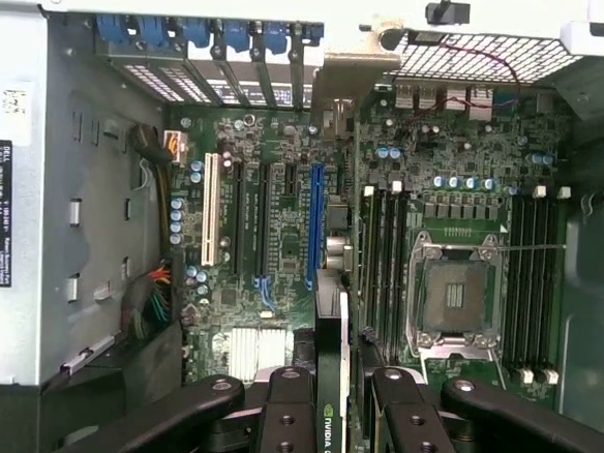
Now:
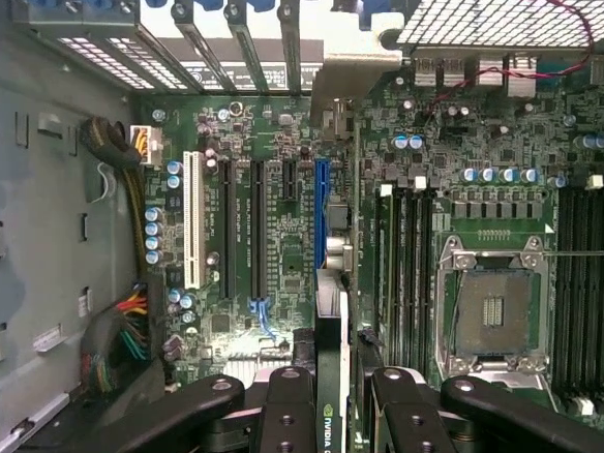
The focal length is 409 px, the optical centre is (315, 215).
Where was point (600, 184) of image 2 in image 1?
[543, 193]
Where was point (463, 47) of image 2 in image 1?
[434, 79]
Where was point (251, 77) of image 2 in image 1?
[263, 94]
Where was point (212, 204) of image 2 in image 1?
[226, 197]
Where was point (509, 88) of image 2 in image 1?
[470, 113]
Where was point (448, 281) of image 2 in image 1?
[418, 269]
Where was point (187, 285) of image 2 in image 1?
[203, 263]
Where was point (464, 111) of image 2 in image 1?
[435, 129]
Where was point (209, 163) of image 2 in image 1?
[225, 164]
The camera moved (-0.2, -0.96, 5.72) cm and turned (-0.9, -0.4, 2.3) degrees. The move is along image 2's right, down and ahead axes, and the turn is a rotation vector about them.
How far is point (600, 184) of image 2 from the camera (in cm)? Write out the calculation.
In image 1: (543, 193)
Lens distortion: small
Without the rotation = (543, 193) rotated by (0.9, 0.4, -2.3) degrees = (546, 177)
Disparity in x = 546 - 600 = -54 px
Pixels from centre = 546 - 315 = 231 px
Depth = (focal length * move right - pixels from centre * move ahead) / disparity = (409 * (-0.2) - 231 * 5.72) / (-54) = (-81.8 - 1321.32) / (-54) = -1403.12 / (-54) = 26.0 cm
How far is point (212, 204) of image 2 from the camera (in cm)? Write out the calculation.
In image 1: (226, 197)
Lens distortion: small
Without the rotation = (226, 197) rotated by (0.9, 0.4, -2.3) degrees = (228, 194)
Disparity in x = 228 - 212 = 16 px
Pixels from centre = 228 - 315 = -87 px
Depth = (focal length * move right - pixels from centre * move ahead) / disparity = (409 * (-0.2) - (-87) * 5.72) / 16 = (-81.8 - (-497.64)) / 16 = 415.84 / 16 = 26.0 cm
